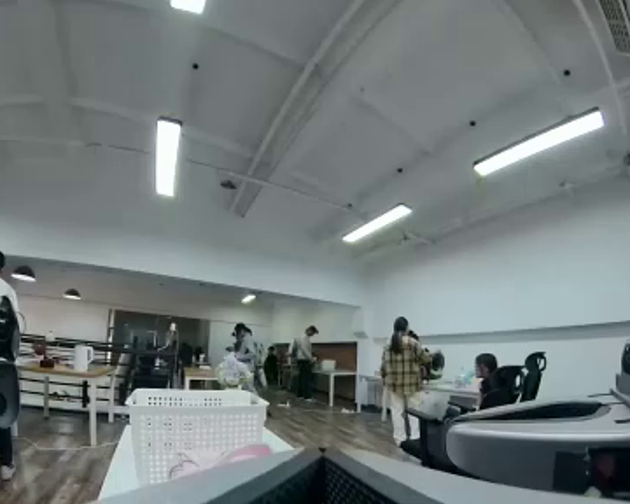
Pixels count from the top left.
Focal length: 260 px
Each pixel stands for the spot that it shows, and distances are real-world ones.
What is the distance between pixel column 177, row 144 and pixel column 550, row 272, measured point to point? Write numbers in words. four hundred thirty-four centimetres
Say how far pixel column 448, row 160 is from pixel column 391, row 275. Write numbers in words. two hundred fifty-three centimetres
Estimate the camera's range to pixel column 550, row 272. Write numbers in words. two hundred seventy-three centimetres
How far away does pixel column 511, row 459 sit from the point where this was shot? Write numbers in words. eight centimetres
